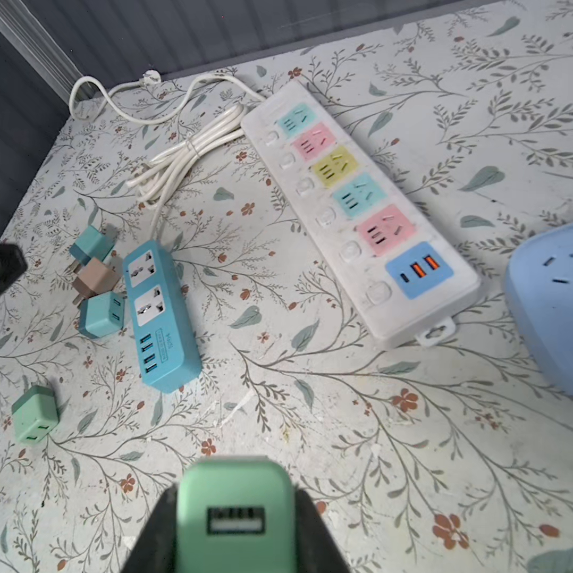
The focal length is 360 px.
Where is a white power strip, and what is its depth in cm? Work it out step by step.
Pixel: (403, 274)
Edges: (319, 251), (394, 184)
Span in the image = sqrt((394 - 319)^2 + (251 - 184)^2) = 101 px
Real span ≈ 7.8 cm
Depth = focal length * real span / span in the image = 360 * 7.8 / 101 = 27.8 cm
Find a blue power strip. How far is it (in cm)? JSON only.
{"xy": [166, 340], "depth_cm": 33.7}
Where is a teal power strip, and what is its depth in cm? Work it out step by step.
Pixel: (236, 566)
Edges: (176, 544), (295, 544)
Span in the image = 295 - 176 = 119 px
Real span ≈ 2.5 cm
Depth = focal length * real span / span in the image = 360 * 2.5 / 119 = 7.6 cm
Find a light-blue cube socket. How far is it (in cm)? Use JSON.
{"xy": [102, 311], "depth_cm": 40.3}
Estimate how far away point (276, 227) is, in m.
0.371
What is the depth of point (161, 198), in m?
0.466
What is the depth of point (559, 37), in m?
0.310
